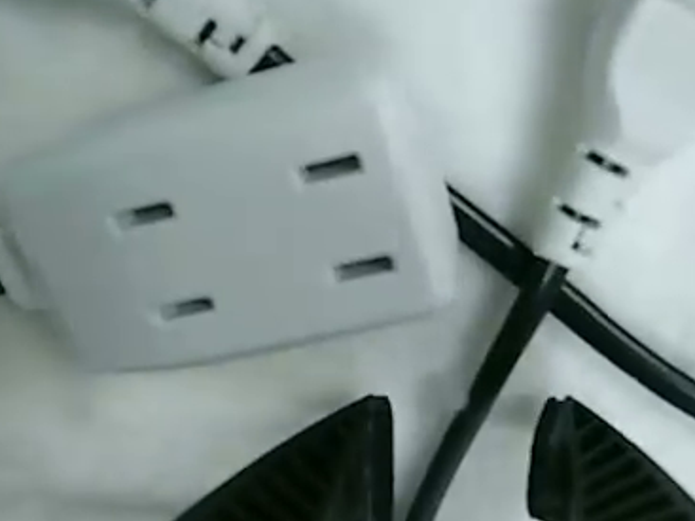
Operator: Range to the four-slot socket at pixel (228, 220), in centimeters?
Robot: Depth: 10.3 centimeters.
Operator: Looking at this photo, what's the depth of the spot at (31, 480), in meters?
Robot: Roughly 0.142 meters from the viewpoint.
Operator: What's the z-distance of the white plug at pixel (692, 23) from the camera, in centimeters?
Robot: 10.3 centimeters or so.
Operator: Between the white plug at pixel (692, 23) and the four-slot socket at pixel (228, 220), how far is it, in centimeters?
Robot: Roughly 6.1 centimeters in a straight line.
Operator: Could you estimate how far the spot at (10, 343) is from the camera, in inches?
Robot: Close to 5.3 inches.
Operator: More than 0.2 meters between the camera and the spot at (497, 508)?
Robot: nope
